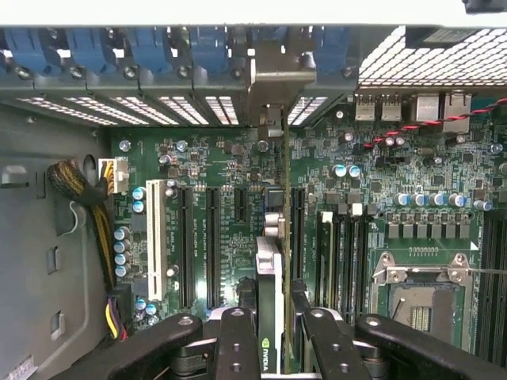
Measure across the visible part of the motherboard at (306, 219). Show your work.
Physical size ≈ 27.6 cm
Opposite edges: (114, 207), (484, 231)
Size in the image = sqrt((484 - 114)^2 + (231 - 207)^2) = 371 px
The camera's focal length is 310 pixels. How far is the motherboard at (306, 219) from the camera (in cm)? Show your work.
Distance = focal length * physical size / size in the image = 310 * 27.6 / 371 = 23.1 cm
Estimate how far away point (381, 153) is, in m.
0.23
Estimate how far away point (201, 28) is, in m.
0.10
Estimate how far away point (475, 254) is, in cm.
23.2
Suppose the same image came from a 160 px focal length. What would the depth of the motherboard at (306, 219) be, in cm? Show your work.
Distance = focal length * physical size / size in the image = 160 * 27.6 / 371 = 11.9 cm
